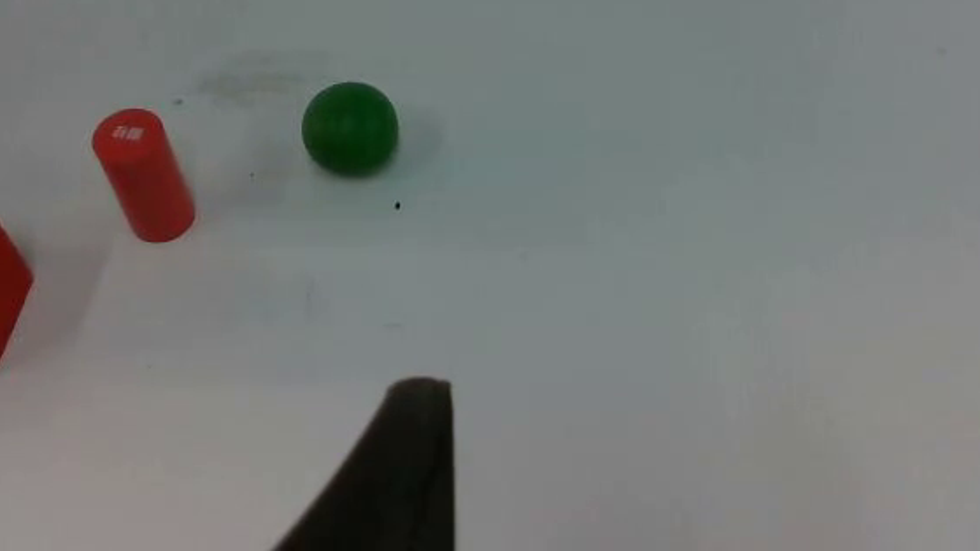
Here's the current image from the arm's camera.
measured depth of the cylinder	441 mm.
width of the cylinder in scene	27 mm.
